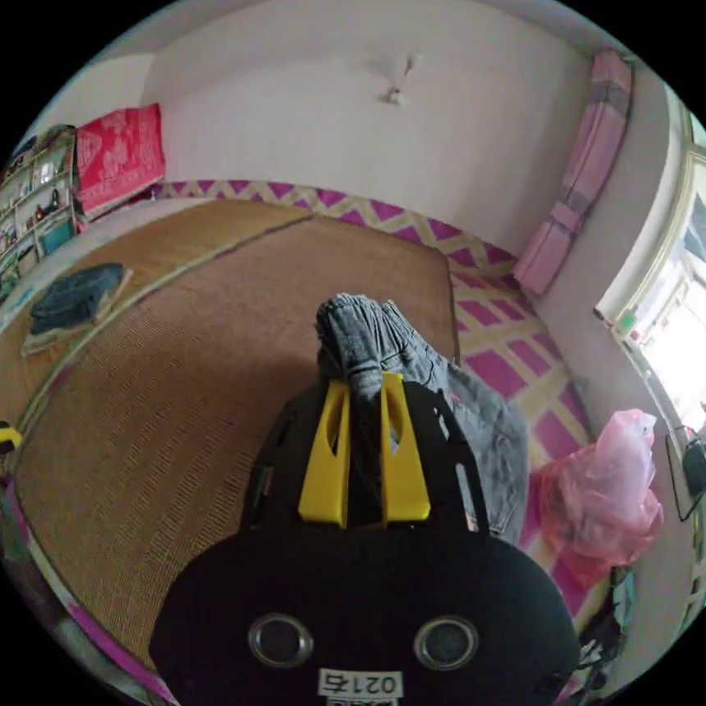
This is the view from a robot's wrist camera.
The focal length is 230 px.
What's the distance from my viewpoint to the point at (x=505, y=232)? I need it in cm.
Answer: 155
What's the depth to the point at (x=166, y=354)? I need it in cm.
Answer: 56
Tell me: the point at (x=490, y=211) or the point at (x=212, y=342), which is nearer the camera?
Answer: point at (x=212, y=342)
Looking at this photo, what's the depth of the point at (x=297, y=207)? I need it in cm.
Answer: 186
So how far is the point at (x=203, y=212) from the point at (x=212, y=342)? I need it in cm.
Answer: 162
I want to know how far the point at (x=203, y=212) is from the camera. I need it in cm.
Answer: 149
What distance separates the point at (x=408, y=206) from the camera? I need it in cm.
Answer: 170
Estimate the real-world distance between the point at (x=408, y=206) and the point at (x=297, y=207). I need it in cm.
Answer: 97
